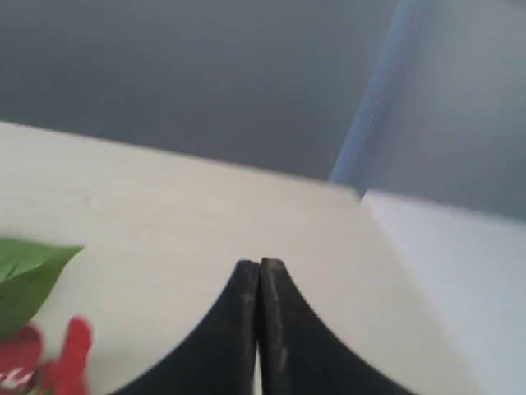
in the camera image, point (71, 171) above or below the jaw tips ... Above.
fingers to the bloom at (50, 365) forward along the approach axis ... 141 mm.
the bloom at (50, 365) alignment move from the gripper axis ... 157 mm to the left, 166 mm down.
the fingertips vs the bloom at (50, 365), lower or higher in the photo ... Higher.
